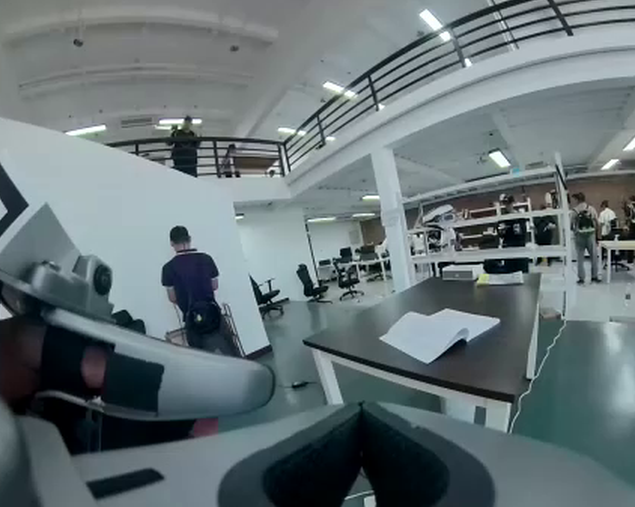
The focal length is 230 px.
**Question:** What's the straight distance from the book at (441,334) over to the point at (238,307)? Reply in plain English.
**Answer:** Around 2.47 meters, point to point.

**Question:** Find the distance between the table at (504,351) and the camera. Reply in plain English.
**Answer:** Estimated at 0.44 meters.

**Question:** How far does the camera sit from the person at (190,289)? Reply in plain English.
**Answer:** That's 1.77 meters.

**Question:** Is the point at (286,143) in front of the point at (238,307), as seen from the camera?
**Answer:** no

